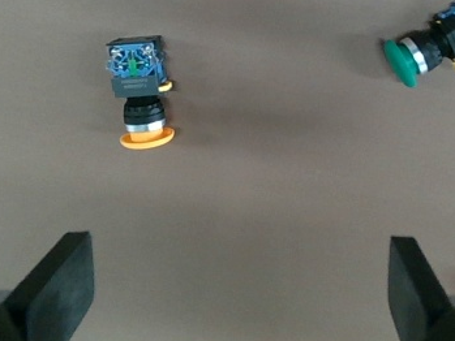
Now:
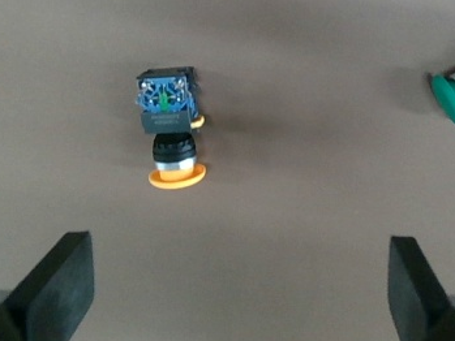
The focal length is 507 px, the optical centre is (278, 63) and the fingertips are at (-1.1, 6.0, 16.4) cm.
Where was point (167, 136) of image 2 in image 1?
[136, 99]
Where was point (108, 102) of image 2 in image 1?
[80, 69]
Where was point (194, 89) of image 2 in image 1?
[162, 56]
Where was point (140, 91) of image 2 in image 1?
[110, 57]
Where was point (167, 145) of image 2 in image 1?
[136, 108]
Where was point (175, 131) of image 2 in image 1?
[144, 94]
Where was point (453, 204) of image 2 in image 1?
[407, 163]
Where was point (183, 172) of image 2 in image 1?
[152, 133]
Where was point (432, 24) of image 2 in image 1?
out of view
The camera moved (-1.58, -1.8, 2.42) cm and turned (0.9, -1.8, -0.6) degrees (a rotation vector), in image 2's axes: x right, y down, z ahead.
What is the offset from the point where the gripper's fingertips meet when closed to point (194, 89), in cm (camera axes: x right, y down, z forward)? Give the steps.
Same point in image 1: (162, 56)
Lens distortion: small
With the camera's turn undone = (162, 56) rotated by (-0.9, 1.8, 0.6) degrees = (179, 63)
Disparity in y = 63 - 89 = -26 px
Pixels from centre = 63 - 63 = 0 px
Depth = (focal length × move down - pixels from centre × move ahead) / disparity = (507 × (-1.8) - 0 × 2.42) / (-26) = (-912.6 - 0) / (-26) = -912.6 / (-26) = 35.1 cm
Right of the camera = (x - centre x) × depth / focal length = (194 - 278) × 35.1 / 507 = -5.8 cm
Down from the camera = (y - centre y) × depth / focal length = (89 - 63) × 35.1 / 507 = 1.8 cm
From the fingertips = (right, down, depth) - fingertips = (-5.8, 1.8, 35.1) - (-1.1, 6.0, 16.4) = (-4.7, -4.2, 18.7) cm
If I closed now, would that point be between the fingertips? no
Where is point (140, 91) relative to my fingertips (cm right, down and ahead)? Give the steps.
Same point in image 1: (110, 57)
Lens distortion: small
With the camera's turn undone = (110, 57) rotated by (-0.9, 1.8, 0.6) degrees = (128, 63)
Disparity in y = 63 - 91 = -28 px
Pixels from centre = 63 - 63 = 0 px
Depth = (focal length × move down - pixels from centre × move ahead) / disparity = (507 × (-1.8) - 0 × 2.42) / (-28) = (-912.6 - 0) / (-28) = -912.6 / (-28) = 32.6 cm
Right of the camera = (x - centre x) × depth / focal length = (140 - 278) × 32.6 / 507 = -8.9 cm
Down from the camera = (y - centre y) × depth / focal length = (91 - 63) × 32.6 / 507 = 1.8 cm
From the fingertips = (right, down, depth) - fingertips = (-8.9, 1.8, 32.6) - (-1.1, 6.0, 16.4) = (-7.8, -4.2, 16.2) cm
If I closed now, would that point be between the fingertips? no
